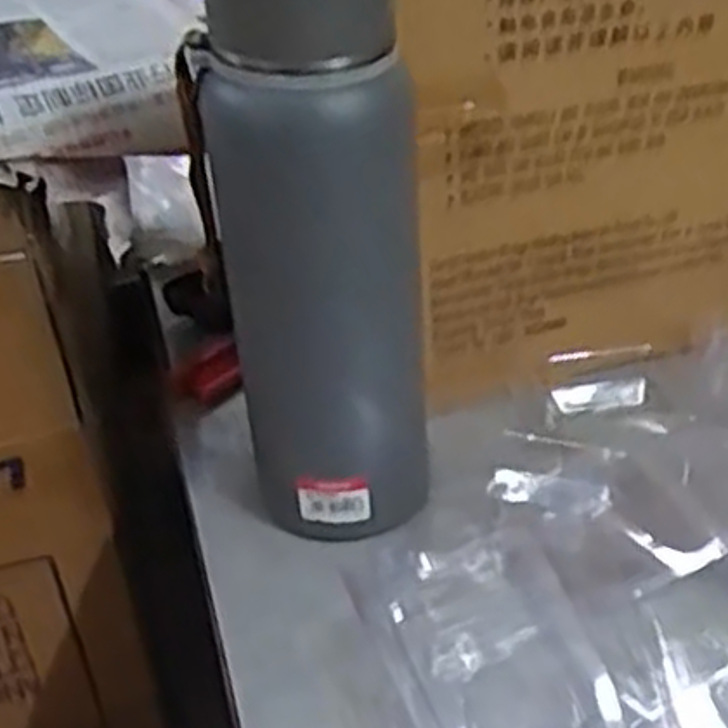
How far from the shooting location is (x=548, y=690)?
45.2 cm

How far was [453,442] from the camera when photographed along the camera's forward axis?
61.0 centimetres

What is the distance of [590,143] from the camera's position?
57.6 cm

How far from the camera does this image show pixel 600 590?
0.490 meters

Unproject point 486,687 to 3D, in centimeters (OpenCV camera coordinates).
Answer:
(4.9, 13.1, 45.6)

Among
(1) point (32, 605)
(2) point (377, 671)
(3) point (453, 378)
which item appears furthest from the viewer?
(1) point (32, 605)

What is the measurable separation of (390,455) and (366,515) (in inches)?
1.20

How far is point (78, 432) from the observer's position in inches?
26.55

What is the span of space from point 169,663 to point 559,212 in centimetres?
39.2

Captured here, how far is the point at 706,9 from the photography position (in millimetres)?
558

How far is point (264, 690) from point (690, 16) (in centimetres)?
37.0

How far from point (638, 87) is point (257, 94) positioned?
217 millimetres

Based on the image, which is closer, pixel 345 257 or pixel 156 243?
pixel 345 257

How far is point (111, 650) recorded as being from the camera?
2.464ft

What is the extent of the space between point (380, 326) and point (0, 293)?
0.217 m

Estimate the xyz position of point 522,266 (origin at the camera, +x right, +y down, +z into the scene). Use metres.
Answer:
(0.083, -0.051, 0.602)

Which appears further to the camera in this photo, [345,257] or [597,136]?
[597,136]

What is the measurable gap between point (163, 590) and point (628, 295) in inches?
13.32

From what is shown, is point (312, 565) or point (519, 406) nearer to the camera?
point (312, 565)

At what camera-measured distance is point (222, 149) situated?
1.565ft

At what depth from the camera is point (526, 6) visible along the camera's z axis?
530mm

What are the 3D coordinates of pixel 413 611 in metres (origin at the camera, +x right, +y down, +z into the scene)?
(0.021, 0.104, 0.482)

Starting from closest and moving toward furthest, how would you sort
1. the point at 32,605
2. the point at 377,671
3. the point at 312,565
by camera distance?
1. the point at 377,671
2. the point at 312,565
3. the point at 32,605
